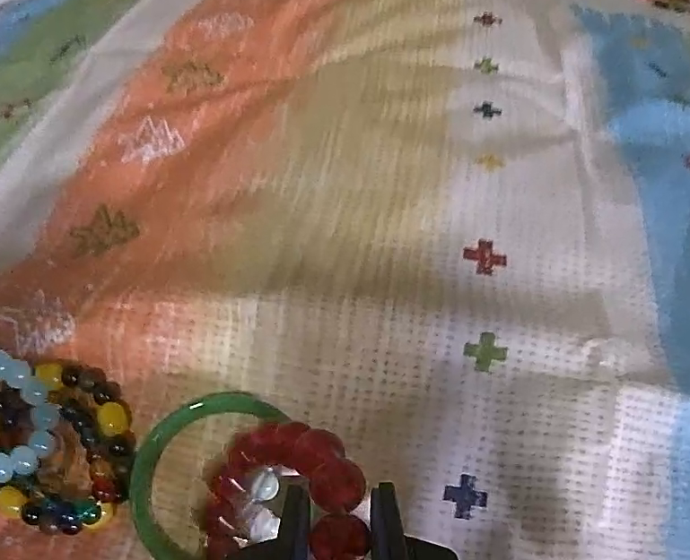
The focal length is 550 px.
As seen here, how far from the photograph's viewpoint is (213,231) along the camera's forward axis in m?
0.255

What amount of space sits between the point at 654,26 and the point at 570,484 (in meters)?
0.442

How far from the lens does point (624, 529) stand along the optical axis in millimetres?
166

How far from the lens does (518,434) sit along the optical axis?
19.0 cm

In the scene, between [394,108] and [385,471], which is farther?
[394,108]

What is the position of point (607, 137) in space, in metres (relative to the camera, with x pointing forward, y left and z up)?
(0.300, -0.156, 0.092)

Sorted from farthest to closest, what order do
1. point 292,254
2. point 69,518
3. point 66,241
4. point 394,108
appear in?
1. point 394,108
2. point 66,241
3. point 292,254
4. point 69,518

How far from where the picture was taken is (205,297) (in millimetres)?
219

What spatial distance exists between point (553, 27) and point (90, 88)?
34.6 cm

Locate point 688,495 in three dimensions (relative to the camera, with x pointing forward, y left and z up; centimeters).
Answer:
(17.1, -13.4, -7.8)

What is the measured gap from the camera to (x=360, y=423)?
19.9 centimetres

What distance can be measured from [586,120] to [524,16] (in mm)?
136

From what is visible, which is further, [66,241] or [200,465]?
[66,241]

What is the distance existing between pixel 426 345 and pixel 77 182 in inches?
8.58

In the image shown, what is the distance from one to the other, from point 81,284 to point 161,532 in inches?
4.87

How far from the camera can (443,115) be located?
1.006 feet

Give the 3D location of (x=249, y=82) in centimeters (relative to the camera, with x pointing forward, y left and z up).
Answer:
(33.6, 6.0, 12.8)

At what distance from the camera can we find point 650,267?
23.9cm

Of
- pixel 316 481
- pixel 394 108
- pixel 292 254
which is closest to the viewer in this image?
pixel 316 481

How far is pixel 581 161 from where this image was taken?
0.929 feet

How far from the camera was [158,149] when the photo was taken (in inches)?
11.81

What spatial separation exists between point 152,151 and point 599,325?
0.250m
